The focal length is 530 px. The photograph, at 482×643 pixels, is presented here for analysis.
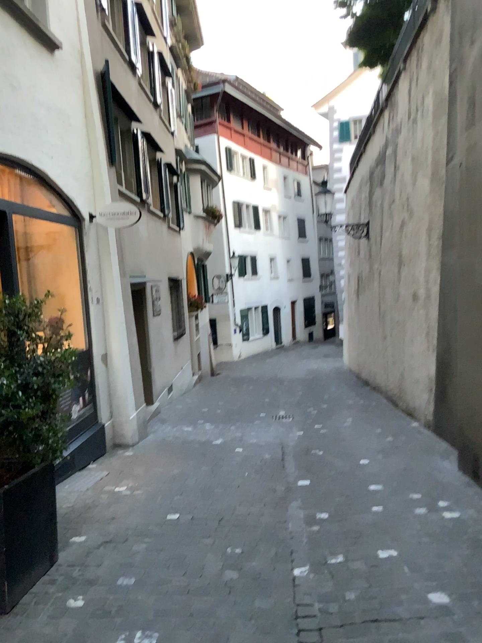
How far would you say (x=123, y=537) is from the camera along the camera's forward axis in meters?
3.46

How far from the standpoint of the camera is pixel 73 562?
3105mm

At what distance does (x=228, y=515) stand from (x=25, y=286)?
246 centimetres

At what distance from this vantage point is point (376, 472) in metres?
4.70

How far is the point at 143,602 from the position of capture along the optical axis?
266 centimetres

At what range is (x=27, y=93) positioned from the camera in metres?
4.58

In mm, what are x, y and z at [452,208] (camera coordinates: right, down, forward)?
(1881, -940, 4727)

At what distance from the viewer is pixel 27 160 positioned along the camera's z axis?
450 centimetres

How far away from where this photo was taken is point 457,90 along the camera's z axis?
451 centimetres

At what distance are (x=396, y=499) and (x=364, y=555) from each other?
1012 millimetres

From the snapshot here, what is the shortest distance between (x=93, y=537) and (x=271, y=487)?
157cm

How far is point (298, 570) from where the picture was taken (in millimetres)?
2936

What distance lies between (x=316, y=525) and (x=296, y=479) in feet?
3.42

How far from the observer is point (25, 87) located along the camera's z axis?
14.9 feet

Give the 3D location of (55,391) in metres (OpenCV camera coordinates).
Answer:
(-1.03, 0.43, 2.96)

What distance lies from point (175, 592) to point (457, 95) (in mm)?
4321

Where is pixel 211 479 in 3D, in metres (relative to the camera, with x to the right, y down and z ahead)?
(-0.26, 1.46, 4.72)

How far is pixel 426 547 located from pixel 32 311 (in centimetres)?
265
